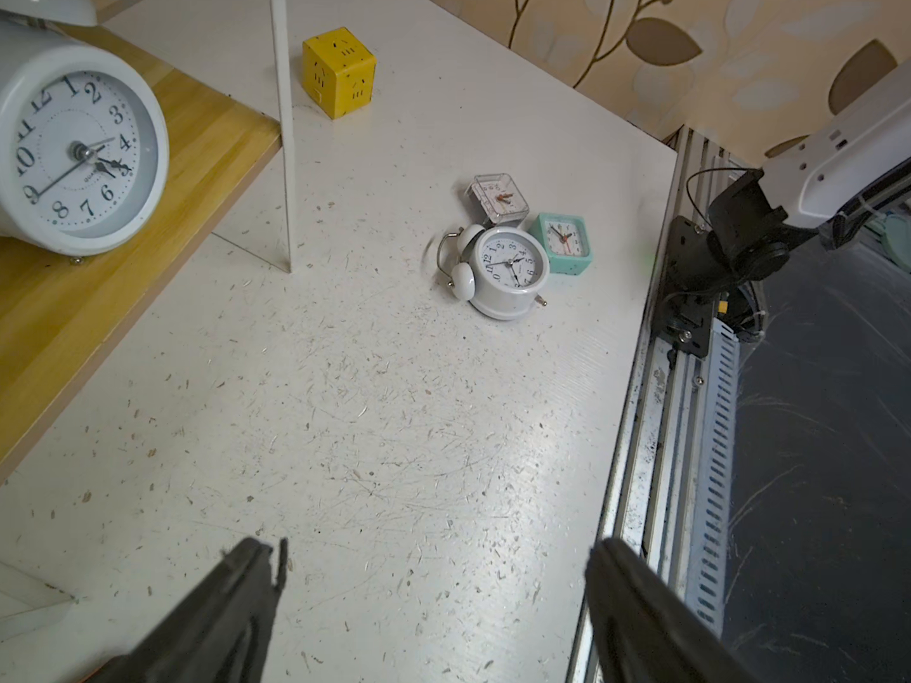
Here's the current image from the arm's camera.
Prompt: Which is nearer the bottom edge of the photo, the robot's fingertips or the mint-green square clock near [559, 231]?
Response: the robot's fingertips

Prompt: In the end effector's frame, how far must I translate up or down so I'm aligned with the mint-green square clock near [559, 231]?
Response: down by 4.8 centimeters

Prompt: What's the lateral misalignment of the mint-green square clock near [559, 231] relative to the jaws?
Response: right by 14.7 centimeters

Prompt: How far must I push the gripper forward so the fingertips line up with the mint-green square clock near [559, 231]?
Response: 41.8 centimeters

